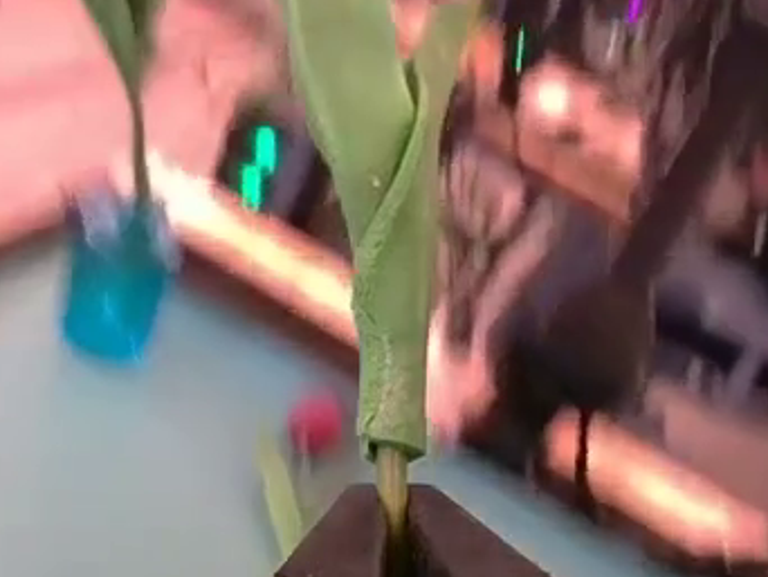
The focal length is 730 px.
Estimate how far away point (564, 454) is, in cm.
56.4
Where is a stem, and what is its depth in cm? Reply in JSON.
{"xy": [391, 461], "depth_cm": 10.0}
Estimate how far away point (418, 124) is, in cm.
10.4
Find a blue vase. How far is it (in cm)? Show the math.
Location: (122, 236)
Opposite edges: (117, 362), (125, 199)
Span in pixels = √((125 − 117)² + (362 − 199)²) = 163 px
Physical span ≈ 10.5 cm
Depth = focal length × physical span ÷ span in pixels = 730 × 10.5 ÷ 163 = 47.0 cm
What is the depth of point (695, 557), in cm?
50.5
